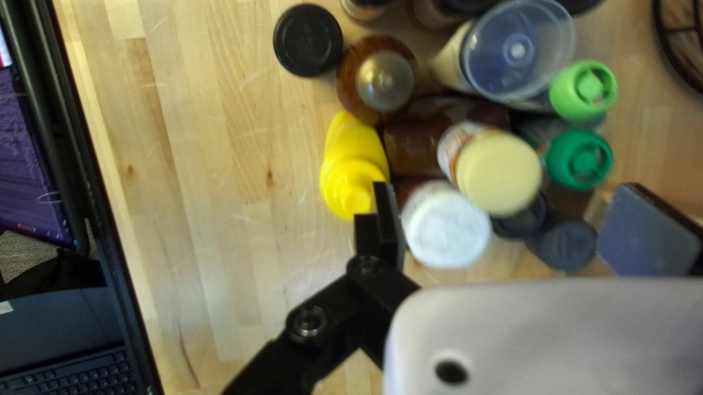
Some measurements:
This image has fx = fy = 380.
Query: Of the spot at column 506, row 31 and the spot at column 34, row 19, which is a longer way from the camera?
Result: The spot at column 34, row 19.
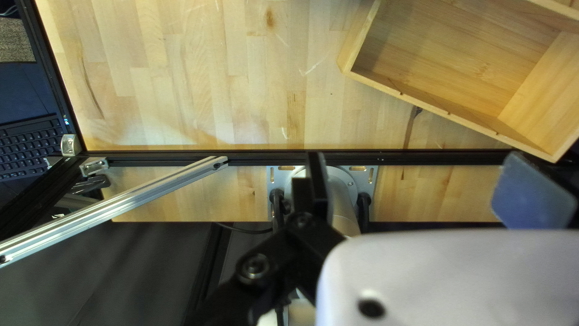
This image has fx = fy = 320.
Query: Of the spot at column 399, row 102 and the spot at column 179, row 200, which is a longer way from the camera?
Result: The spot at column 179, row 200.
